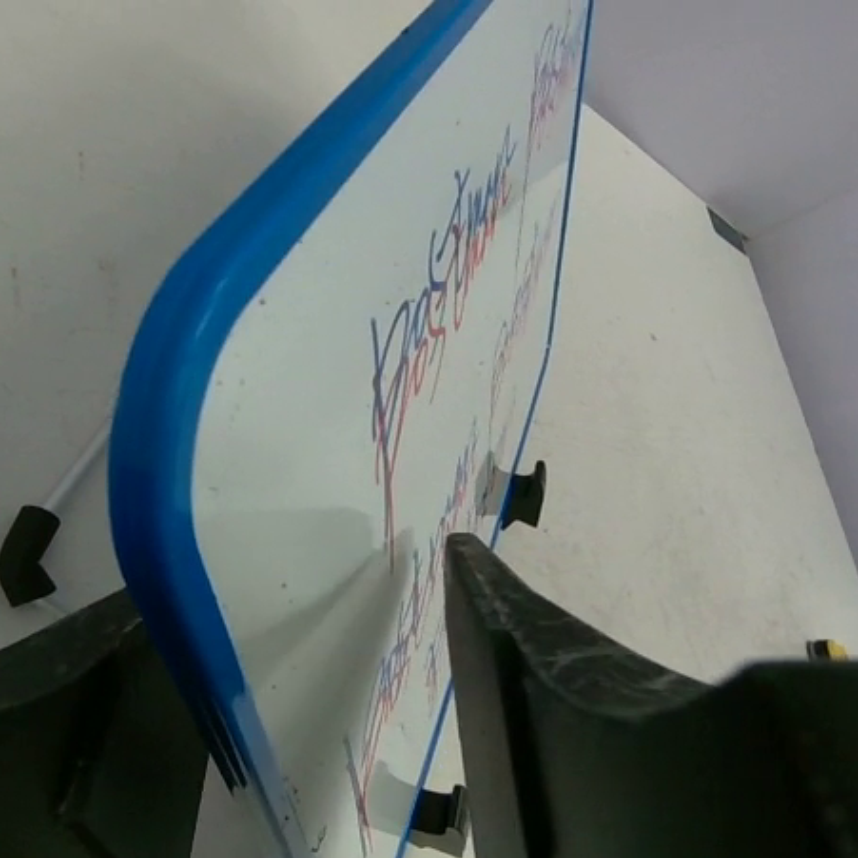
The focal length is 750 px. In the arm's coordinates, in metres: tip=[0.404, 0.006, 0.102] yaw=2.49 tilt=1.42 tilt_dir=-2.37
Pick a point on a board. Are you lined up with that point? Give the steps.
Board: at (337, 360)
Going straight down, the gripper lands at: (337, 547)
Error right in the image ~ -0.042 m
Error up in the image ~ 0.001 m
Image right, in the arm's axes = (cos(yaw), sin(yaw)) = (cos(2.49), sin(2.49)) = (-0.795, 0.606)
Image up, in the arm's axes = (-sin(yaw), cos(yaw)) = (-0.606, -0.795)
Move = error right * image right + error up * image up = -0.042 * (-0.795, 0.606) + 0.001 * (-0.606, -0.795) = (0.033, -0.026) m
Target = tip + move = (0.404, 0.006) + (0.033, -0.026) = (0.437, -0.020) m
Distance to move = sqrt(0.033**2 + (-0.026)**2) = 0.042 m
Lined up (within 0.02 m)? 0.042 >= 0.02, so no
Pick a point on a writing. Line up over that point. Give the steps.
Writing: at (406, 347)
Going straight down, the gripper lands at: (337, 547)
Error right in the image ~ -0.020 m (as if seen from straight overhead; perspective puts the point's pixel right of the landing spot)
Error up in the image ~ 0.019 m
Image right, in the arm's axes = (cos(yaw), sin(yaw)) = (cos(2.49), sin(2.49)) = (-0.795, 0.606)
Image up, in the arm's axes = (-sin(yaw), cos(yaw)) = (-0.606, -0.795)
Move = error right * image right + error up * image up = -0.020 * (-0.795, 0.606) + 0.019 * (-0.606, -0.795) = (0.004, -0.027) m
Target = tip + move = (0.404, 0.006) + (0.004, -0.027) = (0.408, -0.021) m
Distance to move = sqrt(0.004**2 + (-0.027)**2) = 0.027 m
Lined up before the move (within 0.02 m)? 0.027 >= 0.02, so no
